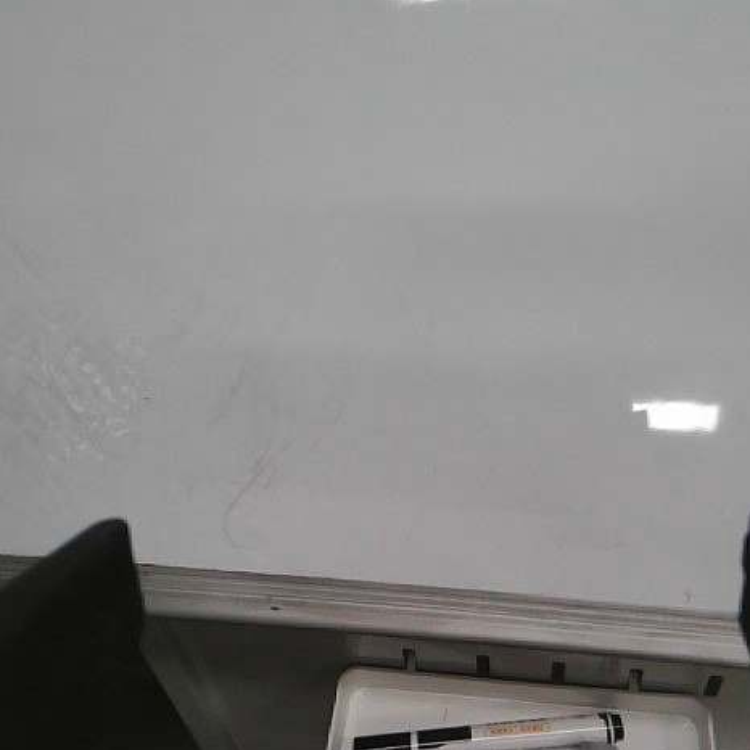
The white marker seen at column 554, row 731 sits 35 cm from the gripper's fingertips.
